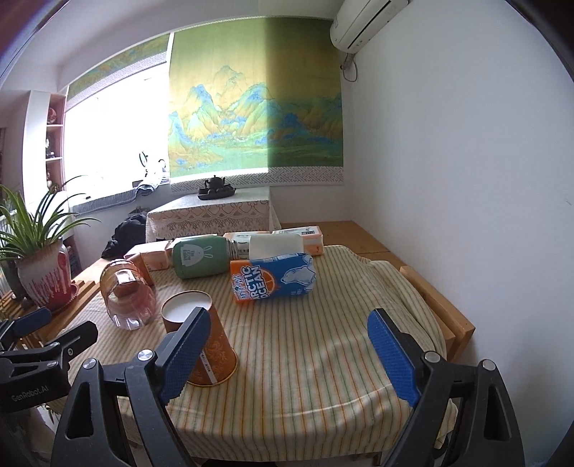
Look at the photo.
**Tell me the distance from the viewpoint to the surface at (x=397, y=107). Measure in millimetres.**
944 mm

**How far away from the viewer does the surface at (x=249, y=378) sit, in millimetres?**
204 mm

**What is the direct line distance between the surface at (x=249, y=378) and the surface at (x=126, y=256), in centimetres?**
40.5 cm

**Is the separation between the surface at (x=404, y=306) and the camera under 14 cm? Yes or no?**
no

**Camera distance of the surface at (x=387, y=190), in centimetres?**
124.4 cm

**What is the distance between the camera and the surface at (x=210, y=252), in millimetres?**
381 mm

